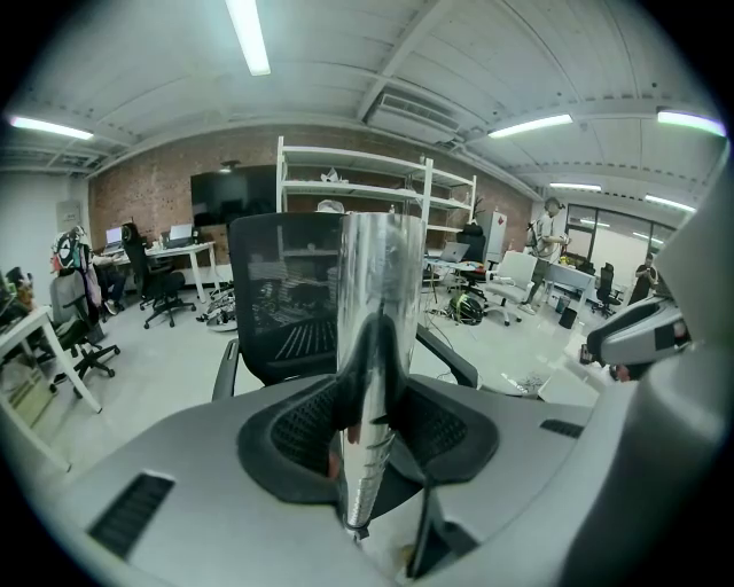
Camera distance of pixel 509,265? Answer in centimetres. around 209.9 cm
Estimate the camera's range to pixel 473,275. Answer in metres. around 2.511 m
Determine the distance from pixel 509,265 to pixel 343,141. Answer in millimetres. around 3270 mm
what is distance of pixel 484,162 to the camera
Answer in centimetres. around 283.2 cm
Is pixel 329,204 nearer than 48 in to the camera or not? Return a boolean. false
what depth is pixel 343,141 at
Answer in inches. around 93.5 in
